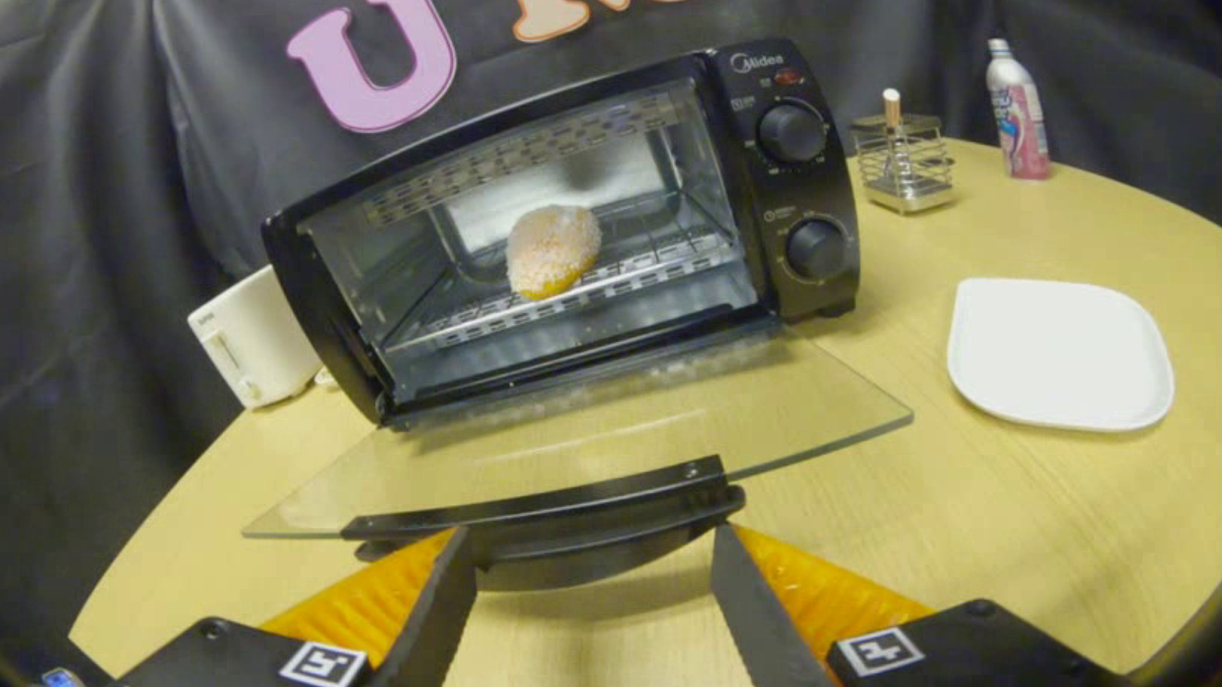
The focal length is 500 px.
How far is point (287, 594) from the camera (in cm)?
21.8
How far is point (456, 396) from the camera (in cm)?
32.2
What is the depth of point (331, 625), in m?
0.080
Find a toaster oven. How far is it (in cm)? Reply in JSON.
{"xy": [746, 216], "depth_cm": 25.7}
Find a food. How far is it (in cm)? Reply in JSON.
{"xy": [557, 231], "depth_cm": 30.0}
